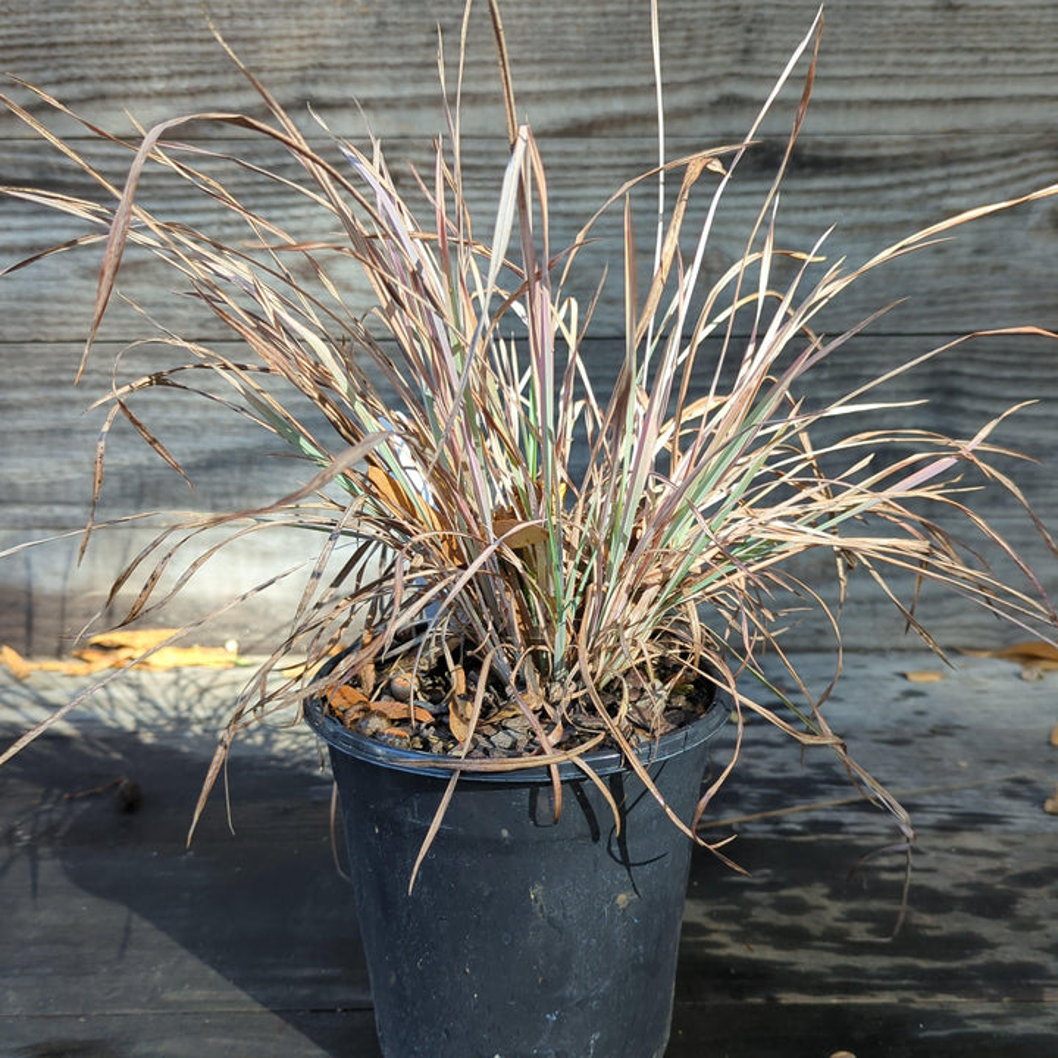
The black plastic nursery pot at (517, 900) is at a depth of 66.8 cm.
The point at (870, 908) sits 85.2 cm from the camera.
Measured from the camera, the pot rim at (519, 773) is 64.5 cm away.
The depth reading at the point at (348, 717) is 68.8 cm.
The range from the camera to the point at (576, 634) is 70.1 cm.
